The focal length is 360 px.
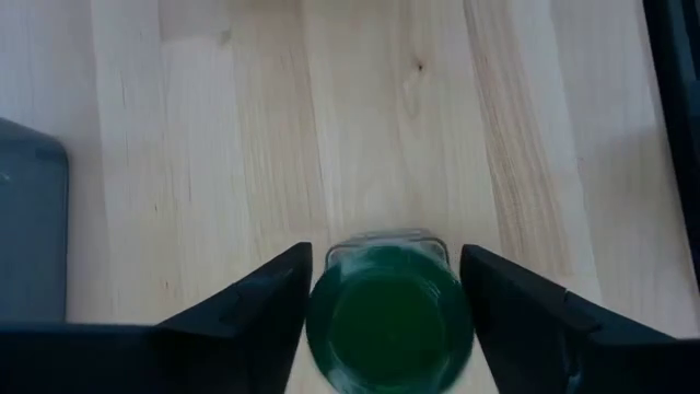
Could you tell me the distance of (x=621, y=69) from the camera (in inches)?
7.62

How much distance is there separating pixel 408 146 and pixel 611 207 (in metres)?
0.114

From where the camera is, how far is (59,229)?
21.5 cm

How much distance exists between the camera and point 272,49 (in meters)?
0.218

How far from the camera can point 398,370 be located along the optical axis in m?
0.077

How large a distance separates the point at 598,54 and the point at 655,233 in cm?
10.2

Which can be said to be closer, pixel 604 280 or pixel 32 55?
pixel 604 280

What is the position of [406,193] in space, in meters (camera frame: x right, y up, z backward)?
(0.030, 0.004, -0.202)

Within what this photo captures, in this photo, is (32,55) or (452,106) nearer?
(452,106)

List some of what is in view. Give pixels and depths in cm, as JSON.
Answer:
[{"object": "green lid", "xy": [388, 319], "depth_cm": 7.7}]

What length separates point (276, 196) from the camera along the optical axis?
211mm

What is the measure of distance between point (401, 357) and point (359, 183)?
0.448 ft

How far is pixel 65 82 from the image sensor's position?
23.4cm

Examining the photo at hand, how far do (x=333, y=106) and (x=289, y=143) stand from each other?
0.034 m

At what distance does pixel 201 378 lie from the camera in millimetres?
46

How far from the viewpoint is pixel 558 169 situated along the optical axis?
194 mm

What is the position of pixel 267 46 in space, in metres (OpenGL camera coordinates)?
(-0.053, 0.096, -0.218)

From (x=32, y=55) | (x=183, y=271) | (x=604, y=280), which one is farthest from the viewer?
(x=32, y=55)
